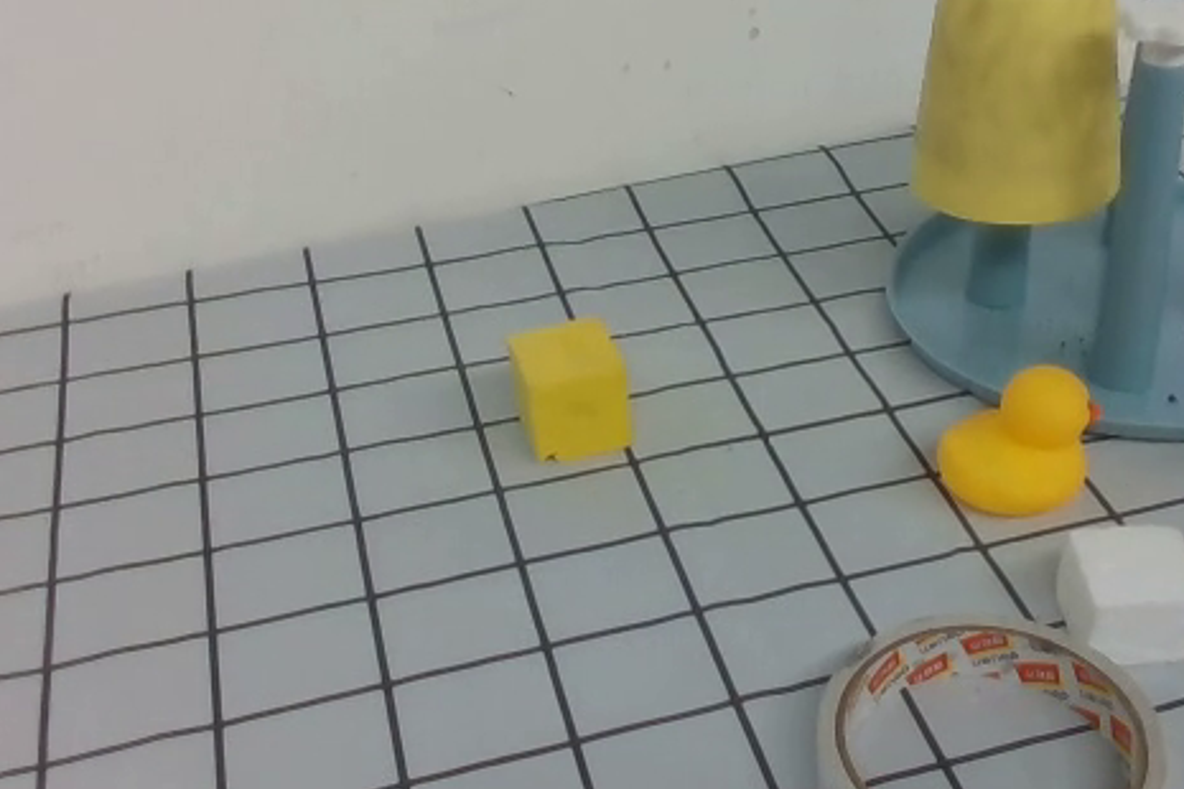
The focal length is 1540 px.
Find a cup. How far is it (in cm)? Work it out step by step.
Pixel: (1019, 72)
Edges: (925, 78), (1116, 78)
Size in the image = 1116 - 925 = 191 px
Actual size ≈ 6.7 cm
Distance = focal length * actual size / size in the image = 1540 * 6.7 / 191 = 54.0 cm
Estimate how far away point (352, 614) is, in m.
0.49
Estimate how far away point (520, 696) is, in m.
0.45
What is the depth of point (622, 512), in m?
0.52
